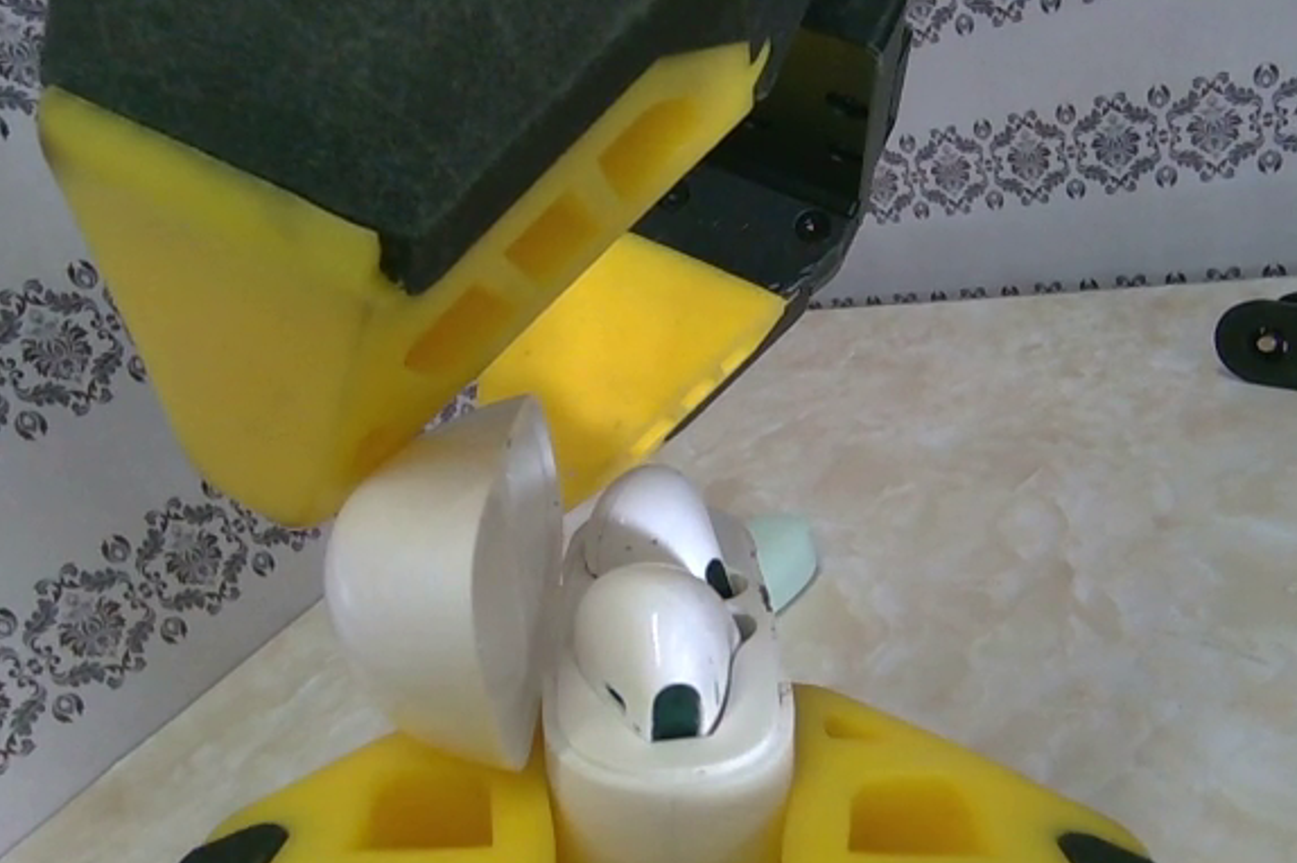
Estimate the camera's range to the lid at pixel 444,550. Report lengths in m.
Approximately 0.07 m.

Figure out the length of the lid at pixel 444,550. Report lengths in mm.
29 mm end to end.

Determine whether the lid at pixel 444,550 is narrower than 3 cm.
yes

